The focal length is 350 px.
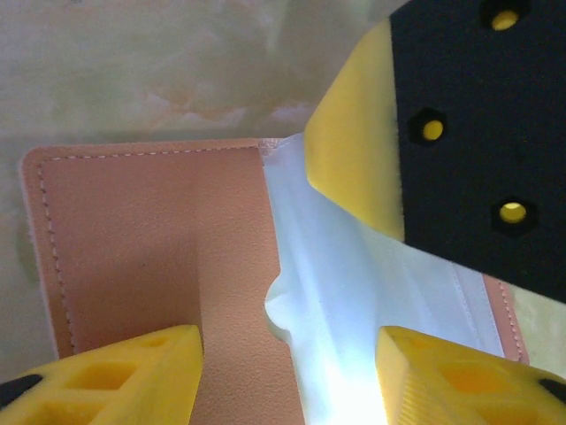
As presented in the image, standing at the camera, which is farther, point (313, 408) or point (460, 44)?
point (313, 408)

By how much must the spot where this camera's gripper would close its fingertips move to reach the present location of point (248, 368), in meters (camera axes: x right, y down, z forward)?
(-0.012, 0.017, 0.008)

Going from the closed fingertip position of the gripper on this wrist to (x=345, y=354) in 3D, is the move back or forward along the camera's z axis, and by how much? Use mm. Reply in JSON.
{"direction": "forward", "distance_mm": 20}

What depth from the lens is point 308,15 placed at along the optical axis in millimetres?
131

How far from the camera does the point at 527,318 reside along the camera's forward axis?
160mm

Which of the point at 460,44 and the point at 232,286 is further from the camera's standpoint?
the point at 232,286

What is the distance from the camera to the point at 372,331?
0.120 metres

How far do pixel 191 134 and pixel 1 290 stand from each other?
63 mm

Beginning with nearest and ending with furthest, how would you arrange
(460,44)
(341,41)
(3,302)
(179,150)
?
(460,44) < (3,302) < (179,150) < (341,41)

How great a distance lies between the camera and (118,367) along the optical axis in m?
0.070

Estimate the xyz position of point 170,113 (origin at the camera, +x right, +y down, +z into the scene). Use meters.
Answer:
(-0.034, -0.030, 0.104)

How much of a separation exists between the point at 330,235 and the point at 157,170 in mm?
58

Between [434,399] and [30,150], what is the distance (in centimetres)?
10.7

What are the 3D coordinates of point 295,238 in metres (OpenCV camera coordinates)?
(0.004, 0.009, 0.113)

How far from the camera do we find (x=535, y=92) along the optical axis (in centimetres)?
4.5

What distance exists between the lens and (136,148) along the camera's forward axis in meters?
0.098

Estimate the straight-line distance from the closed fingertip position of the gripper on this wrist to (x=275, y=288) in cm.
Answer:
1.6

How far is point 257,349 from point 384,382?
0.124 ft

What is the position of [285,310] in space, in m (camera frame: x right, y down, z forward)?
(0.001, 0.031, 0.110)

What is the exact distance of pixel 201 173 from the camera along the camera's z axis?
10.4cm

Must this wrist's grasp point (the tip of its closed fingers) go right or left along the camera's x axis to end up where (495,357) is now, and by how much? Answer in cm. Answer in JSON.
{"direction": "right", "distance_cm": 4.3}

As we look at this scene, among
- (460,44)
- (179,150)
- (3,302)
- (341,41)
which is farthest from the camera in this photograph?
(341,41)

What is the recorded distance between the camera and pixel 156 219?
0.319 ft

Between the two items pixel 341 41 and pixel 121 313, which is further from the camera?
pixel 341 41

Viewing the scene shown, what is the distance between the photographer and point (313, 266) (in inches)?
4.51

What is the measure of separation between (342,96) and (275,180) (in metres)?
0.053

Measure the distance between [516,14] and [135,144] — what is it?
9.0 centimetres
